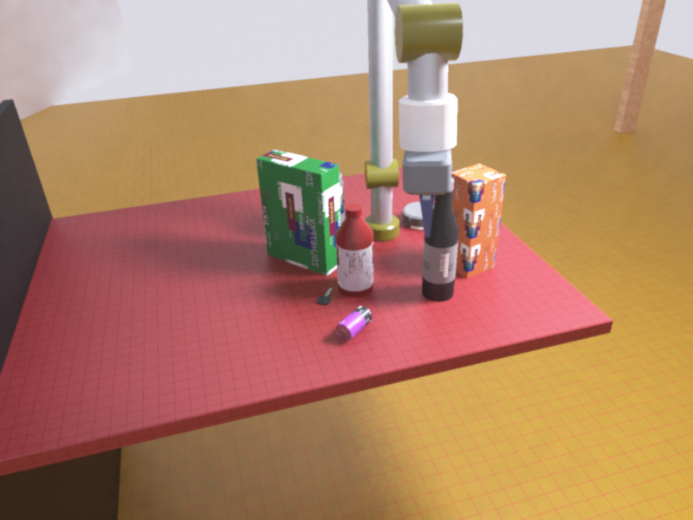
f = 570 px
how about the bottle seen at (354, 254), is it farther than 200 cm from the camera
1: No
2: Yes

1

How distant is the battery seen at (353, 323) from the box seen at (477, 217)?
1: 12.9 cm
2: 31.0 cm
3: 20.0 cm
4: 48.0 cm

2

Work out how far the box seen at (477, 217) is from the camera's viewpoint.
1: 105.5 cm
2: 68.6 cm

1

Next: the surface at (466, 432) or the battery seen at (353, 323), which is closer to the camera?
1: the battery seen at (353, 323)
2: the surface at (466, 432)

1

How far back from the lens is the surface at (617, 315)?
1: 351.2 cm
2: 219.8 cm
3: 561.1 cm

2

How far would I have to move to get from the bottle seen at (354, 254) to the surface at (466, 432) in a straight line?
1: 94.9 cm
2: 43.4 cm

1

Which of the two, the surface at (378, 223) or the surface at (612, 283), is further from the camera?
1: the surface at (612, 283)
2: the surface at (378, 223)

1

How far is the surface at (385, 61) from where the picture was taken?
1: 76.5 cm
2: 54.0 cm
3: 38.1 cm
4: 108.5 cm

4

